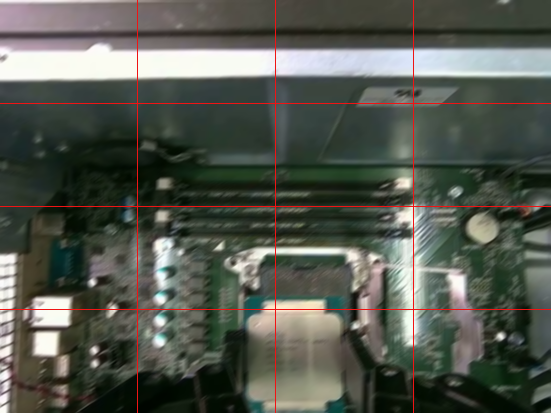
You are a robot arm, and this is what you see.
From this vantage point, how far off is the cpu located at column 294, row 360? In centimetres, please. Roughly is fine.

15 centimetres

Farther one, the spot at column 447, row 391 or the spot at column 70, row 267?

The spot at column 70, row 267

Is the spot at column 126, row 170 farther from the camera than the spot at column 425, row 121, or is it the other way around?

The spot at column 126, row 170

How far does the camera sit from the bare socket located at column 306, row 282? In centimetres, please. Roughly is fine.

22 centimetres

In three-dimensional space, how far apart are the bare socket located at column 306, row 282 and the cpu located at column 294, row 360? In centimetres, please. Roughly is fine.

7 centimetres

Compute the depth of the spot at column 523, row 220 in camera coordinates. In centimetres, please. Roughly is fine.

23 centimetres

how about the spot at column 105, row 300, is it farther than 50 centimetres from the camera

No

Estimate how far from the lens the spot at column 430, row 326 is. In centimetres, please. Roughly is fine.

22 centimetres

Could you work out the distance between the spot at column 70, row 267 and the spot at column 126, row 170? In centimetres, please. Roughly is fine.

7 centimetres

